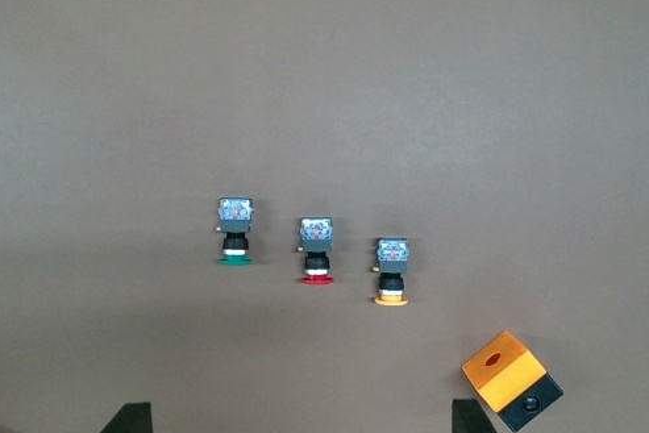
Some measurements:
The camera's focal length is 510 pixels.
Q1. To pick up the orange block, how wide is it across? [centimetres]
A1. 7.0

